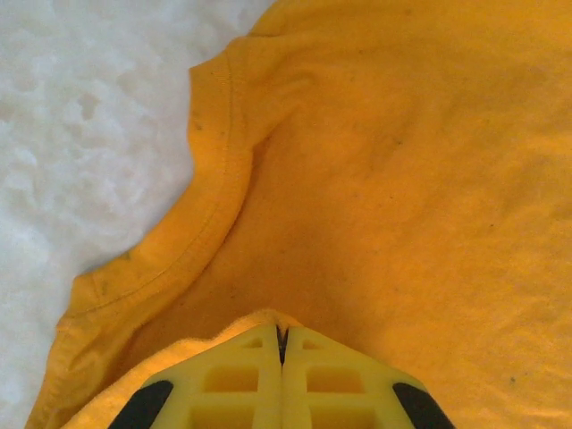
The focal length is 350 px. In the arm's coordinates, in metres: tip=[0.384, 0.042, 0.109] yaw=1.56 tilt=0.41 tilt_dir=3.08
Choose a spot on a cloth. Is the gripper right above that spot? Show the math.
Cloth: pixel (378, 194)
Spot straight below the gripper: (278, 273)
Gap right in the picture ≈ 0.052 m
Gap up in the picture ≈ 0.044 m
Picture right, in the arm's axes = (cos(yaw), sin(yaw)) = (cos(1.56), sin(1.56)) = (0.011, 1.000)
Picture up, in the arm's axes = (-sin(yaw), cos(yaw)) = (-1.000, 0.011)
Move = gap right * picture right + gap up * picture up = 0.052 * (0.011, 1.000) + 0.044 * (-1.000, 0.011) = (-0.043, 0.052) m
Target = tip + move = (0.384, 0.042) + (-0.043, 0.052) = (0.341, 0.094) m
Distance to move = sqrt((-0.043)^2 + 0.052^2) = 0.067 m
Lined up (within 0.02 m)? 0.067 >= 0.02, so no
